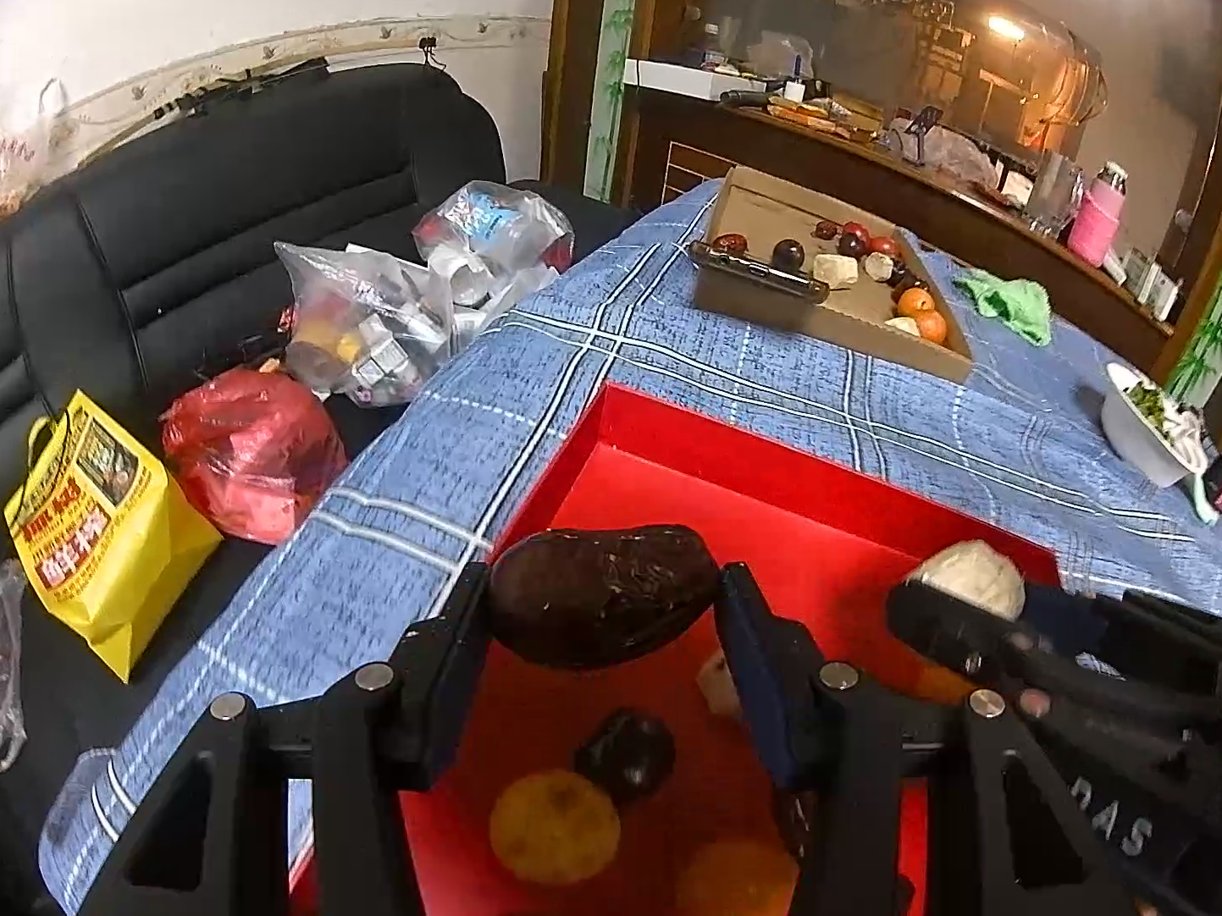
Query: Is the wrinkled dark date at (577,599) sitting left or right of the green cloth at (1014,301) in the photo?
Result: left
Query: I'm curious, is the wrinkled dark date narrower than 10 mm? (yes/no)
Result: no
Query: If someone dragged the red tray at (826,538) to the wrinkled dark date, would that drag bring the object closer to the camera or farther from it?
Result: closer
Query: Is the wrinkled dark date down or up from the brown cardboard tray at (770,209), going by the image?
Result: down
